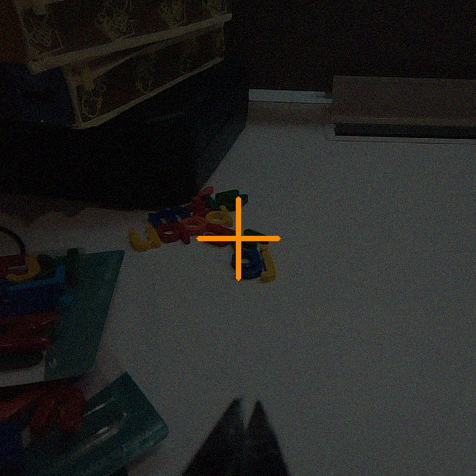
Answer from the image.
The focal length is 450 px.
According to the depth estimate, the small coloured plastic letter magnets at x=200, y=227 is 39 cm from the camera.
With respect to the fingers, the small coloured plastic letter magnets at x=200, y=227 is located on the left.
